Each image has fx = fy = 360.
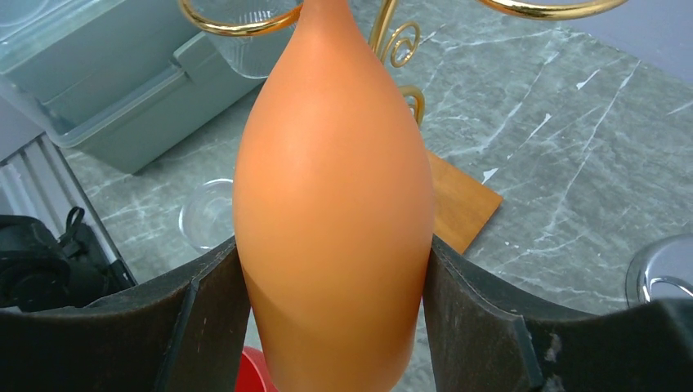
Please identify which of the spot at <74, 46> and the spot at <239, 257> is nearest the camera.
the spot at <239, 257>

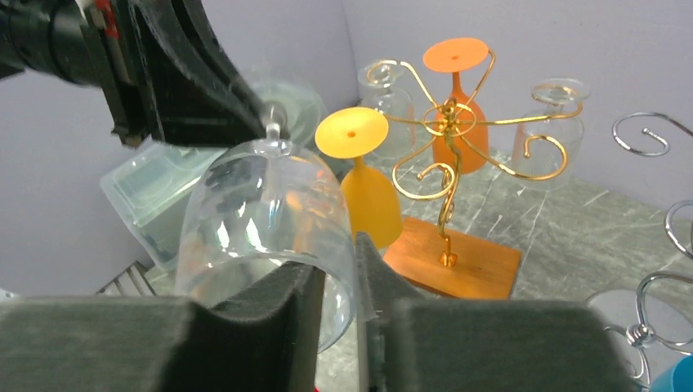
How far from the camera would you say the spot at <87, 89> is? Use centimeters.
57.3 cm

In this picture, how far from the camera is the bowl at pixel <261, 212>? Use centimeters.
13.6 cm

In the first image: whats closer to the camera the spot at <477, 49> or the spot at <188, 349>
the spot at <188, 349>

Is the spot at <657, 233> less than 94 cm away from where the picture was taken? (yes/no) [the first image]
yes

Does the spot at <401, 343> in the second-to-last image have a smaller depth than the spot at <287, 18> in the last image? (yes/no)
yes

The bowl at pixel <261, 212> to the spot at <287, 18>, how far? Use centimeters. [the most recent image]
76.1 cm

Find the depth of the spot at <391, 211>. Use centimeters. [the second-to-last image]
9.7 cm

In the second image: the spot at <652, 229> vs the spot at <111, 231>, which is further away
the spot at <111, 231>

